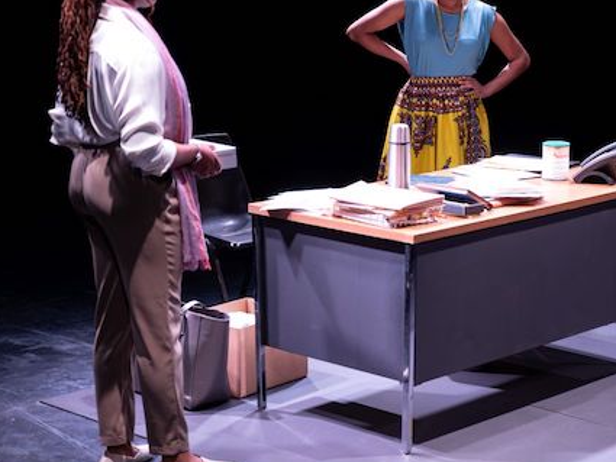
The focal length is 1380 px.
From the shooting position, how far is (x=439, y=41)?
18.0 feet

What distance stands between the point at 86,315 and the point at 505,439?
2.20 meters

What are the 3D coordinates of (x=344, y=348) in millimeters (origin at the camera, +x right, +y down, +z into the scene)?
(118, 382, 4492)

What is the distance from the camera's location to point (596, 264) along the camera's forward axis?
16.2 feet

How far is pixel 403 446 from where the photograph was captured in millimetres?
4414

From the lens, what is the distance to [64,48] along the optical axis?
395 centimetres

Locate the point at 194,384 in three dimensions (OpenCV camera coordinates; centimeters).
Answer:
(-39, 53, 477)

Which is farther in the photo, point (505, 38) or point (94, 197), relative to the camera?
point (505, 38)

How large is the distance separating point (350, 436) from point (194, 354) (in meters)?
0.61

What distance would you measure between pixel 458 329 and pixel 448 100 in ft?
4.48

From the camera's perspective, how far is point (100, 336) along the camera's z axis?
4.23 meters

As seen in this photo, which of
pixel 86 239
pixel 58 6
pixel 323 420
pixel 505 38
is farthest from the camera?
pixel 58 6

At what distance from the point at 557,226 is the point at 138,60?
1.67 m

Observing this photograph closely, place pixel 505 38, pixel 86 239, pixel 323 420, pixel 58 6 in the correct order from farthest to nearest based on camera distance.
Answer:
pixel 58 6, pixel 86 239, pixel 505 38, pixel 323 420

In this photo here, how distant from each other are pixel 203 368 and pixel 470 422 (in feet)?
3.06

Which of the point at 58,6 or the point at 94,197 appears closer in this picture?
the point at 94,197

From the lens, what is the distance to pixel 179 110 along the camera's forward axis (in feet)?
13.1

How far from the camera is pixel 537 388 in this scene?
5.02m

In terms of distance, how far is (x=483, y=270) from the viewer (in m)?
4.51

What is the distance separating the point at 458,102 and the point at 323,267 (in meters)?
1.35

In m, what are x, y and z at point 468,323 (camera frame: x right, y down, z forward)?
(0.53, 0.30, 4.50)

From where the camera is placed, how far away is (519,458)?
14.2 feet

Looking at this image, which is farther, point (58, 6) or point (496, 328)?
point (58, 6)
